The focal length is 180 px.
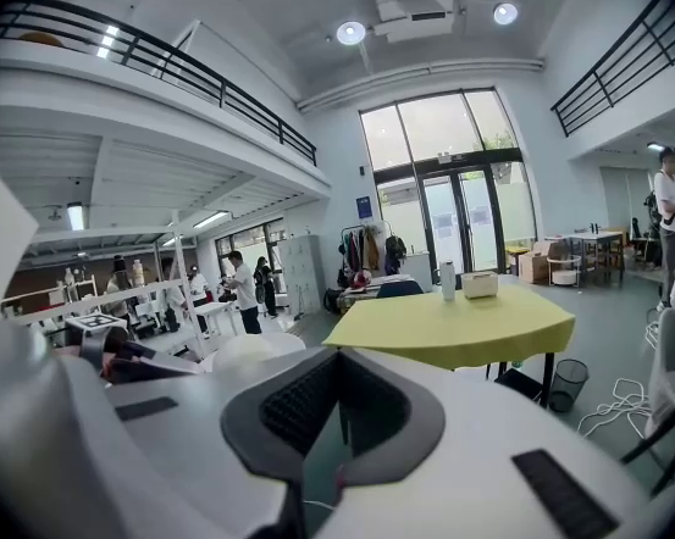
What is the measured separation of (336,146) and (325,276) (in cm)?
321.1

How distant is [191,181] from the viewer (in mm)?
2345

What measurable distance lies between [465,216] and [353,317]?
3.847 meters

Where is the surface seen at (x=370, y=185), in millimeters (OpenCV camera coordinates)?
(733, -1867, 3852)

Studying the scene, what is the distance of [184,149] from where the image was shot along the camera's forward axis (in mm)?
1337

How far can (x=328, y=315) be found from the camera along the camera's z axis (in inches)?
142.16

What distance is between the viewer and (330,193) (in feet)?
13.725

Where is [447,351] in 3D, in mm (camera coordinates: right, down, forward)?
(432, 331, 636)

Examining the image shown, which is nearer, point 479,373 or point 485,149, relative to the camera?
point 479,373

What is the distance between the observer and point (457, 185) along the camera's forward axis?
3410 millimetres

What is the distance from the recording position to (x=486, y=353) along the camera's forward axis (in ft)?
1.879

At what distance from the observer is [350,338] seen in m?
0.877

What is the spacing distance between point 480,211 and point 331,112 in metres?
4.334

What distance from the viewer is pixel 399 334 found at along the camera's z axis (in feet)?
2.674

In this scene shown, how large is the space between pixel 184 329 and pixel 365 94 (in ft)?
18.422

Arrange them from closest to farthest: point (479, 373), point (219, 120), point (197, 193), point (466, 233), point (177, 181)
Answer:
point (479, 373) < point (219, 120) < point (177, 181) < point (197, 193) < point (466, 233)

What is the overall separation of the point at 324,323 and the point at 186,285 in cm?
230.4

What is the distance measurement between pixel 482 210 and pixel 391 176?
2210mm

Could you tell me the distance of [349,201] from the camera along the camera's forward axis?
13.286ft

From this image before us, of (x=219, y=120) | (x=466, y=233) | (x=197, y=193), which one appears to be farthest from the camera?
(x=466, y=233)

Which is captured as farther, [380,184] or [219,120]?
[380,184]

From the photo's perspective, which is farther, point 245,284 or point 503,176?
point 503,176

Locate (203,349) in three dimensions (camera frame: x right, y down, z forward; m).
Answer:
(-1.142, 0.690, 1.321)
